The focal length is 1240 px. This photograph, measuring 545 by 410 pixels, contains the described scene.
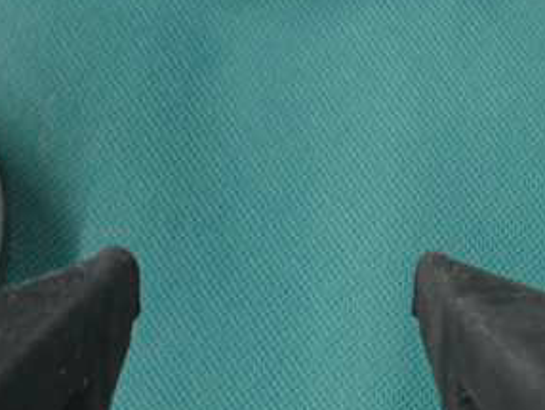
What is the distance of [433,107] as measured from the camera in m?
0.266

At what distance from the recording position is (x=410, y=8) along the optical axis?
10.65 inches

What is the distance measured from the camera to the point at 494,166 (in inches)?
10.41

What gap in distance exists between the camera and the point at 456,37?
270 mm

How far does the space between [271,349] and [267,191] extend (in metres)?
0.033

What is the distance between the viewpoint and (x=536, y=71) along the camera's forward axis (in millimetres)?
270

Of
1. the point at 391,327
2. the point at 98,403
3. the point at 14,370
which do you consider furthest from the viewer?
the point at 391,327

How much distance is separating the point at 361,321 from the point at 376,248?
1.6 centimetres

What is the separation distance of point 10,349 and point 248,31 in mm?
164

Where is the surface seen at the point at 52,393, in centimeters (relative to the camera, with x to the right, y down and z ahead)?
(-2.1, 1.8, 11.8)

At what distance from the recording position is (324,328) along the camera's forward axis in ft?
0.828

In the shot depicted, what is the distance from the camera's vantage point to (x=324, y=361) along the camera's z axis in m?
0.251

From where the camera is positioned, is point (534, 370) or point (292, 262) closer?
point (534, 370)

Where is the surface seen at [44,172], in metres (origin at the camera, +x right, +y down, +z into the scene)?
(-0.046, -0.007, 0.253)

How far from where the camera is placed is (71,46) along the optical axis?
26.0cm

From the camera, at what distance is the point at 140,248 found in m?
0.252

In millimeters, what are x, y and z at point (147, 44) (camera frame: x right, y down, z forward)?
(-26, -34, 262)

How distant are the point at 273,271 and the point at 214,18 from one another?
5.6 cm

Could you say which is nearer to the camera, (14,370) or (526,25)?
(14,370)

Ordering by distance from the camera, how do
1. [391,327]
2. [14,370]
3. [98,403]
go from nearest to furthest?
1. [14,370]
2. [98,403]
3. [391,327]

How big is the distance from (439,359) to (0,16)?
5.73 inches
